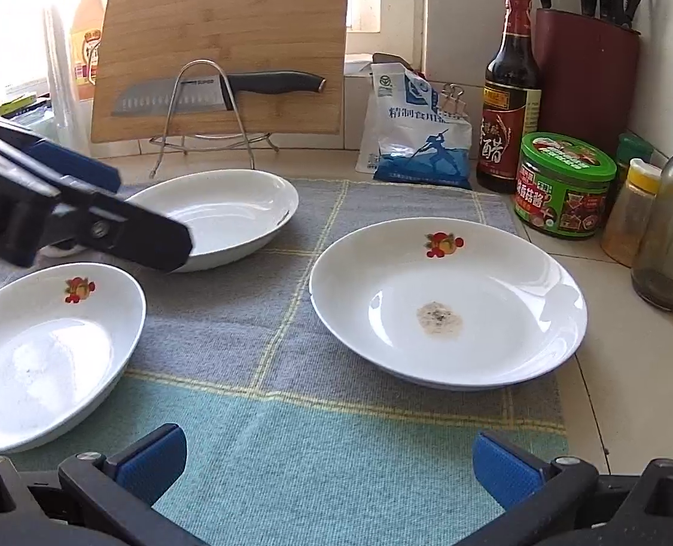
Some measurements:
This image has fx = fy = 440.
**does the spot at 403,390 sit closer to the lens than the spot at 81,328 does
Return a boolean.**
True

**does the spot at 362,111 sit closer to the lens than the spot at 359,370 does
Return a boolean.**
False

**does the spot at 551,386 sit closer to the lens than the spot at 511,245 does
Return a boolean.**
True

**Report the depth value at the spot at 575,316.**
24.7 centimetres

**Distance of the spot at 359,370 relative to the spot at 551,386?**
11.9 centimetres

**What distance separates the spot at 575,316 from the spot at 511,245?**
9.2 centimetres

